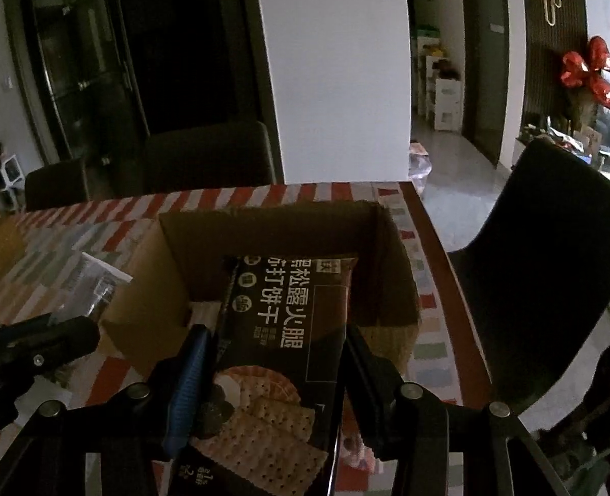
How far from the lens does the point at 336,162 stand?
1.42m

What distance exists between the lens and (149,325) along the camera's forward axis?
0.619 feet

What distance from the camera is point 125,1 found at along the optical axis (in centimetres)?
102.1

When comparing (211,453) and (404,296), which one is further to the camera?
(404,296)

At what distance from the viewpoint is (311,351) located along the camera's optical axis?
3.96 inches

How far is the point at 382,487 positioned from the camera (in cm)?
21.3

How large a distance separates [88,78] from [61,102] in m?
0.28

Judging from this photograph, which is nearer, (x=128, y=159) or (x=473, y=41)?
(x=128, y=159)

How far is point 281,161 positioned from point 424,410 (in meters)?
1.44

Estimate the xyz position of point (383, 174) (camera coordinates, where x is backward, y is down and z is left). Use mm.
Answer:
(-1442, -349, -379)

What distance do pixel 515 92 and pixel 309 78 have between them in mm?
1786

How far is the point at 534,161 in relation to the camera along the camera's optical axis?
1.801ft

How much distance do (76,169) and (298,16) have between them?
1003 millimetres

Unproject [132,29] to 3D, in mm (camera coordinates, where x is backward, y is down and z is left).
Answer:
(-1127, -1119, 841)

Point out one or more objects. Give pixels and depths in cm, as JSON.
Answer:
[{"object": "dark cracker pack", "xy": [279, 354], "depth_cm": 10.1}]

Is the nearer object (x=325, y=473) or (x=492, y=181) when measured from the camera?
(x=325, y=473)

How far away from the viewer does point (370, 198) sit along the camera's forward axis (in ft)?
1.96

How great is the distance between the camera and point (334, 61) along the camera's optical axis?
1132 mm
